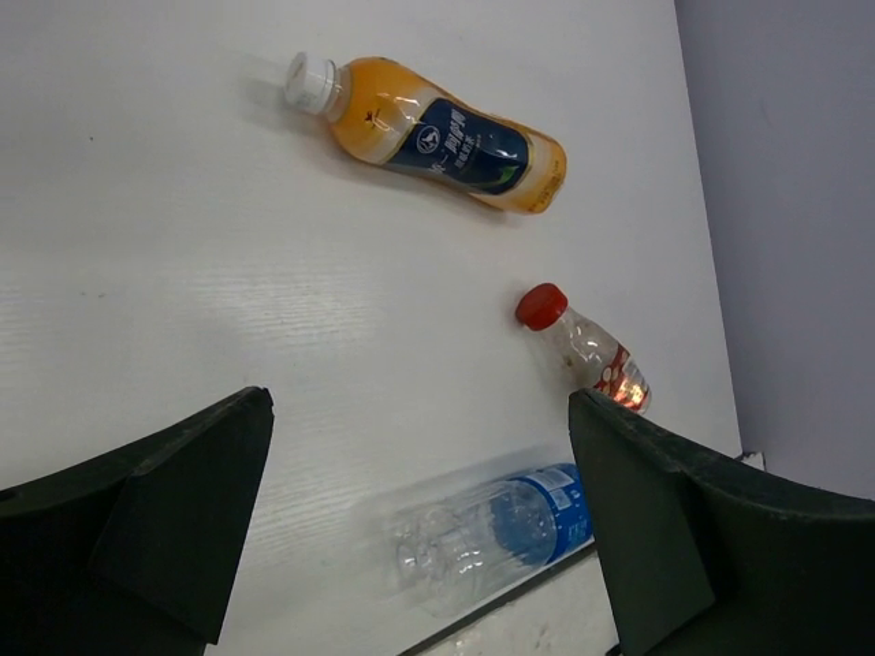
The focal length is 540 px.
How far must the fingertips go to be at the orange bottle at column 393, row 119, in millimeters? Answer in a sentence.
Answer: The orange bottle at column 393, row 119 is located 228 mm from the end effector's fingertips.
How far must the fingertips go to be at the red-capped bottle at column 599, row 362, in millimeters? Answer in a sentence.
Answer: The red-capped bottle at column 599, row 362 is located 335 mm from the end effector's fingertips.
